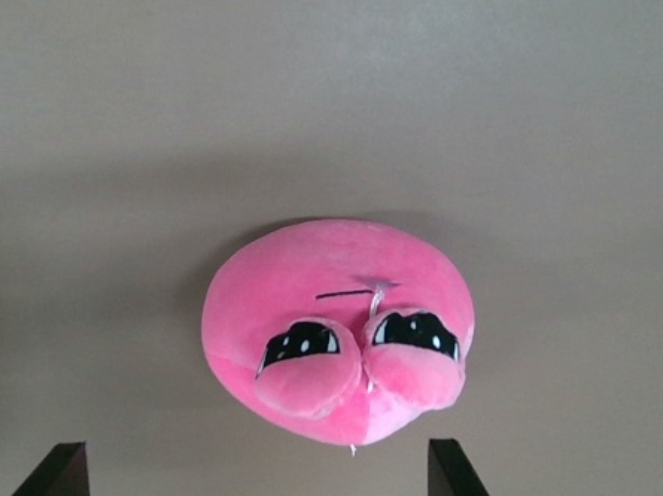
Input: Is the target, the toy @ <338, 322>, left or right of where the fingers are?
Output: Easy: right.
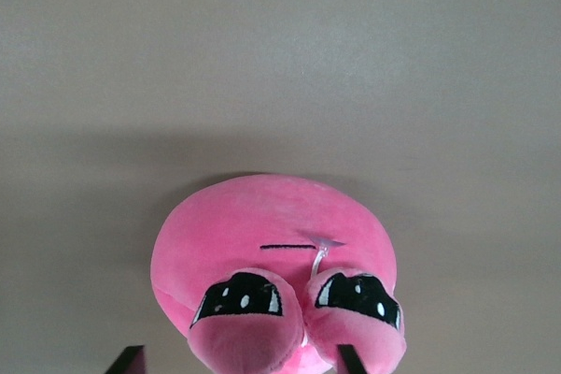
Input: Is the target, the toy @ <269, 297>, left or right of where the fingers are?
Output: Easy: right.
